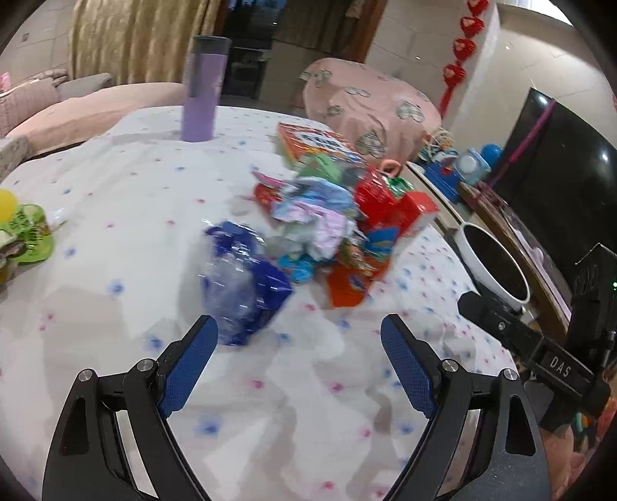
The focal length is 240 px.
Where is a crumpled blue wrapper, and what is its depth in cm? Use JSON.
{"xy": [247, 285], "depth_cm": 14.5}
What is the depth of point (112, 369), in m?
0.11
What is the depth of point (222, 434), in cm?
10.9
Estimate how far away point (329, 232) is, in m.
0.17
